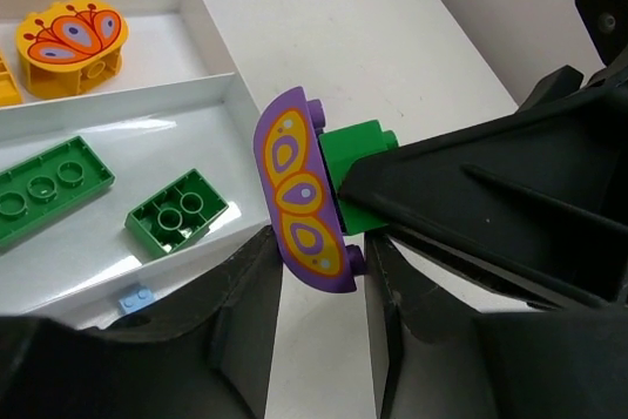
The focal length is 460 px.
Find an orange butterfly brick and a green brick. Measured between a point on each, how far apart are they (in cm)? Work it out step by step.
Orange butterfly brick: at (69, 45), depth ≈ 25.5 cm
Green brick: at (176, 216), depth ≈ 26.0 cm
Offset across the image ≈ 11.3 cm
Depth offset = 26.0 - 25.5 = 0.5 cm
Straight-line distance = √(offset across the image² + depth offset²) = √(11.3² + 0.5²) = 11.3 cm
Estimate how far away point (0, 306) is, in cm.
21.9
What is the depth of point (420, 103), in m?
0.446
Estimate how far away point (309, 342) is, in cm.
29.3
